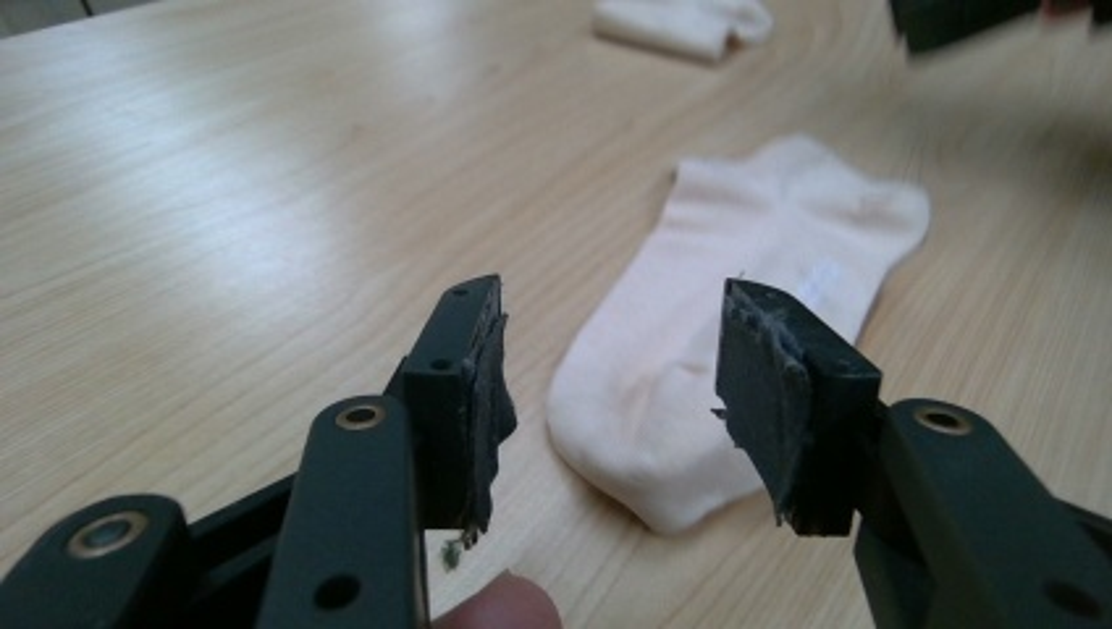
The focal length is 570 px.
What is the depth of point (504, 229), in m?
0.217
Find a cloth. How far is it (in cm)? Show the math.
Position in the image: (680, 27)
Opposite edges: (596, 31), (767, 31)
Span in the image = 767 - 596 = 171 px
Real span ~ 10.5 cm
Distance = focal length * real span / span in the image = 570 * 10.5 / 171 = 35.0 cm
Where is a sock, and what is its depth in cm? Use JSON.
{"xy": [782, 218], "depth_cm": 22.0}
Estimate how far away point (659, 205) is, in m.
0.229
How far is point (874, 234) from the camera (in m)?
0.216
